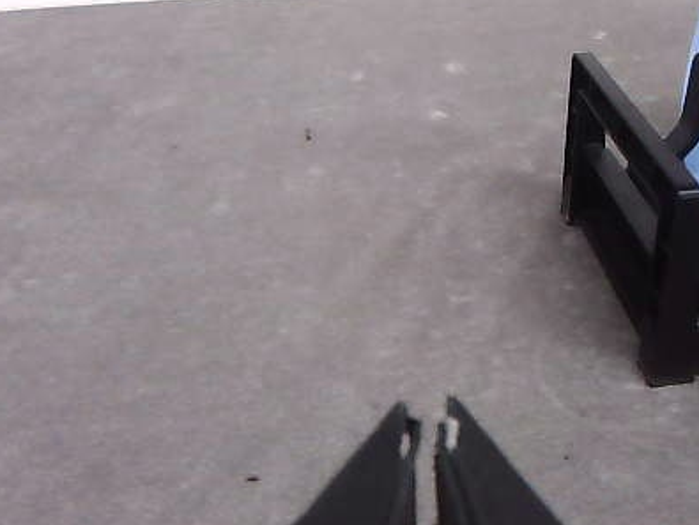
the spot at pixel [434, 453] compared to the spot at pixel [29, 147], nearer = the spot at pixel [434, 453]
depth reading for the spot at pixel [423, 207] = 39.2cm
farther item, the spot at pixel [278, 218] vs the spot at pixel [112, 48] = the spot at pixel [112, 48]
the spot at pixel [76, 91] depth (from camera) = 55.2cm
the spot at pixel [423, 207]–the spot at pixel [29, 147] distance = 24.3cm
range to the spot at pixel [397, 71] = 53.6cm
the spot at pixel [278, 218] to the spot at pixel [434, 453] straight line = 29.7cm
